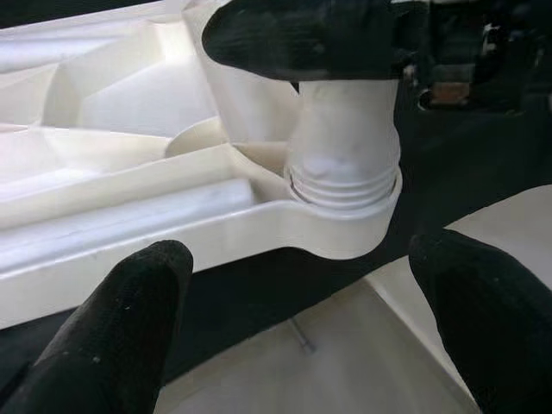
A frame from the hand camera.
Query: Say the depth of the surface at (471, 248).
Result: Around 8.0 cm
Query: Distance to the surface at (435, 316) exceeds distance to the surface at (138, 356) by how much?
Result: Around 2.3 cm
Query: Taking the surface at (485, 328) as the reference, how far behind it is the surface at (444, 235) in depth?
Result: Around 2.0 cm
Query: What distance is the surface at (165, 301) from the camera at?
Result: Around 7.9 cm
Query: is the surface at (399, 309) closer than 200 cm to the camera
Write 1 for yes and 0 for no.
Result: 1
